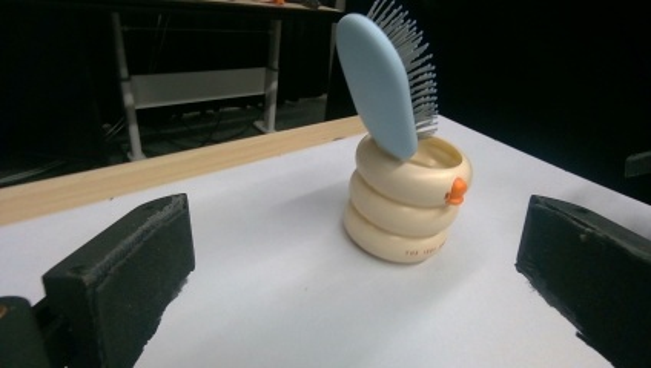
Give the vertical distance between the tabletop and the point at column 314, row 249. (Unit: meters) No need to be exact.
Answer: ~0.00 meters
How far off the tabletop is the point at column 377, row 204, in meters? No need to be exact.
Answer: ~0.06 meters
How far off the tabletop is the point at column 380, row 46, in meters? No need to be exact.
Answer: ~0.19 meters
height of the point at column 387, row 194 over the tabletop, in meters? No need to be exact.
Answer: ~0.07 meters
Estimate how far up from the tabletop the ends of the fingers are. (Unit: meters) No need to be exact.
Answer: ~0.15 meters
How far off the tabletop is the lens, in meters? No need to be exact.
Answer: ~0.22 meters
